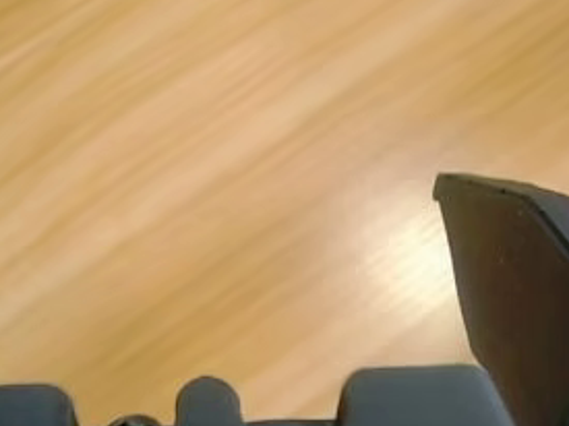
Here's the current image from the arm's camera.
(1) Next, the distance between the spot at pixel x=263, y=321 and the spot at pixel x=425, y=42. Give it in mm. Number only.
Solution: 137
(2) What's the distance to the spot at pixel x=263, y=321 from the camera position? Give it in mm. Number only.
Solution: 241
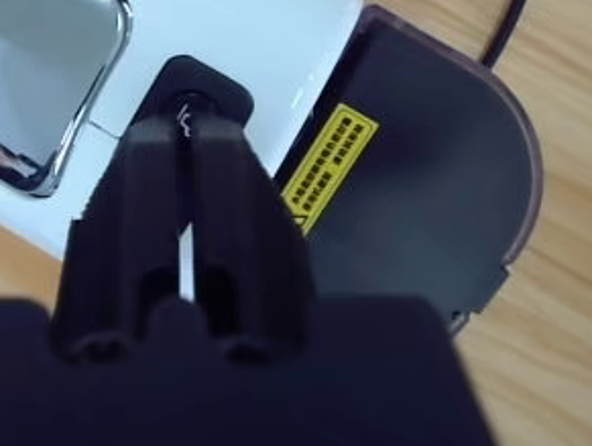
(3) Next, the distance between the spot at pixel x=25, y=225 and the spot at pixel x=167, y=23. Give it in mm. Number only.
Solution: 59
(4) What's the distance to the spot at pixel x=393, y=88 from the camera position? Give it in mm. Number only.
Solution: 168
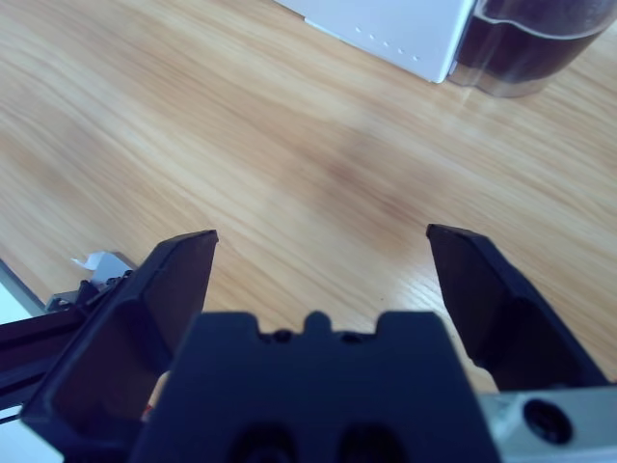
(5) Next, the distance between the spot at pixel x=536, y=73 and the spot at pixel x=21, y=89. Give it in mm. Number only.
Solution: 509
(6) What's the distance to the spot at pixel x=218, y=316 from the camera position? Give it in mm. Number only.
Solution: 58
